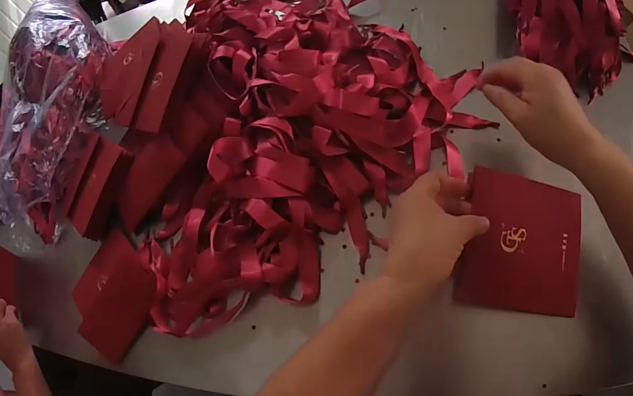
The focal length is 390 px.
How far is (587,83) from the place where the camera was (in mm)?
402

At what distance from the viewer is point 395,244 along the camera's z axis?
315 millimetres

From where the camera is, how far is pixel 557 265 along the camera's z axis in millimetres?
338

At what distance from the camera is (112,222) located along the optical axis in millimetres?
493

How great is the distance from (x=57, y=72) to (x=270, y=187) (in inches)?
19.20

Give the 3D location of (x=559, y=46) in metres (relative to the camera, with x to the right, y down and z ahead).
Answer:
(0.298, -0.197, 0.385)

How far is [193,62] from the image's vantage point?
0.46 metres

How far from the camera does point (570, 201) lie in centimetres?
35.8

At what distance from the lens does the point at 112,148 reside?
48.7cm

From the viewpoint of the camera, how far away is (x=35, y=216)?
55.2 cm

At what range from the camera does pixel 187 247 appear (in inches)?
17.36

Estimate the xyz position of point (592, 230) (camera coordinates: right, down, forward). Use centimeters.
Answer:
(30.5, 3.2, 34.7)

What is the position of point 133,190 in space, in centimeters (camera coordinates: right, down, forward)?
(-24.9, -1.2, 48.1)

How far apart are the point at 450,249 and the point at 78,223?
50.1 centimetres

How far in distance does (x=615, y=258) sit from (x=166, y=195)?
55.1 cm
